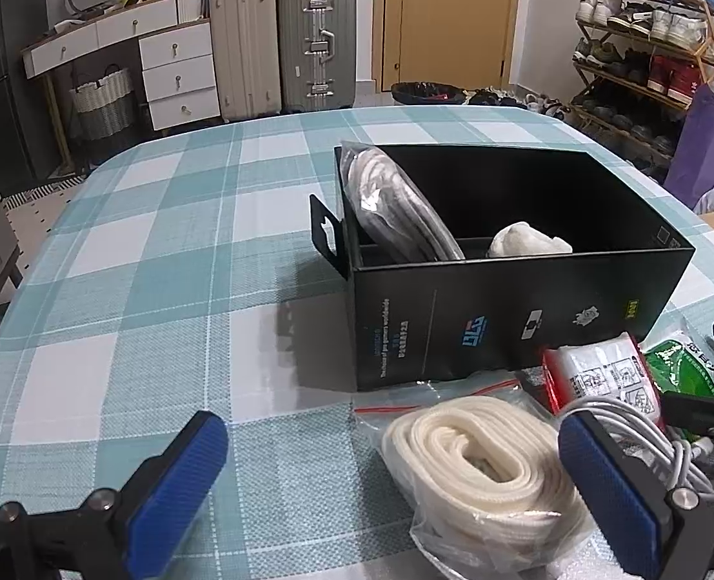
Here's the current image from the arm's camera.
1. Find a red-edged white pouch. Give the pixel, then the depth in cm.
(597, 373), 15.6 cm
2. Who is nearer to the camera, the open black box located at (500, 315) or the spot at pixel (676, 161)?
The open black box located at (500, 315).
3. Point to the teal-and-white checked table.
(152, 283)
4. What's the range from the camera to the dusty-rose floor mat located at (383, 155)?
I can't tell, because I don't see any dusty-rose floor mat.
